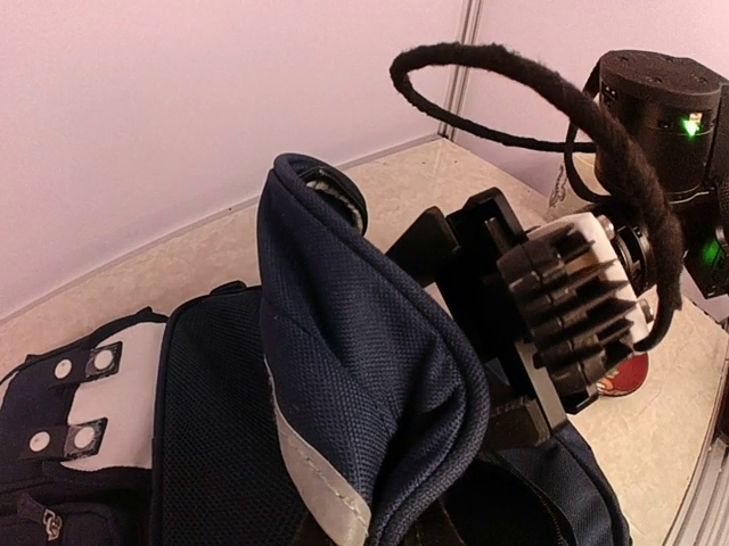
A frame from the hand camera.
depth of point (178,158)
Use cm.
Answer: Around 50.1 cm
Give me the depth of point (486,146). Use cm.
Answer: Around 83.6 cm
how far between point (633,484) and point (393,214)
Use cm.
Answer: Around 49.5 cm
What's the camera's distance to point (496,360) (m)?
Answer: Around 0.162 m
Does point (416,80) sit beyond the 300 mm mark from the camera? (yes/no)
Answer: Yes
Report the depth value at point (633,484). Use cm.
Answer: Around 32.3 cm
